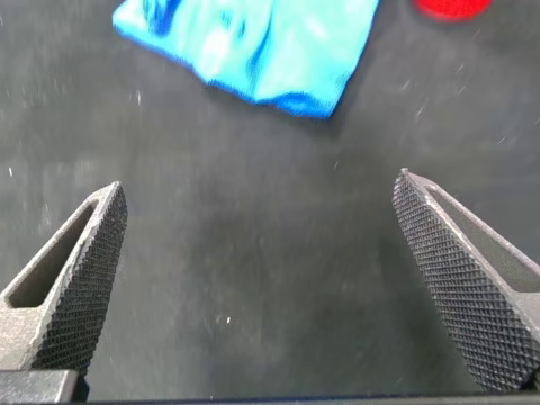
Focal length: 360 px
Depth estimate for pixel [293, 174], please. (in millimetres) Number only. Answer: 247
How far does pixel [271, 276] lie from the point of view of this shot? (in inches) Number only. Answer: 8.9
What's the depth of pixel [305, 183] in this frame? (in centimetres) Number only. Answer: 24.7
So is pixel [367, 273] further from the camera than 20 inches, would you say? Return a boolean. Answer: false
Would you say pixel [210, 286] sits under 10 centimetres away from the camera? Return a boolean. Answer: false
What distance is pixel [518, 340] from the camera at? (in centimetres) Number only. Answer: 7.6
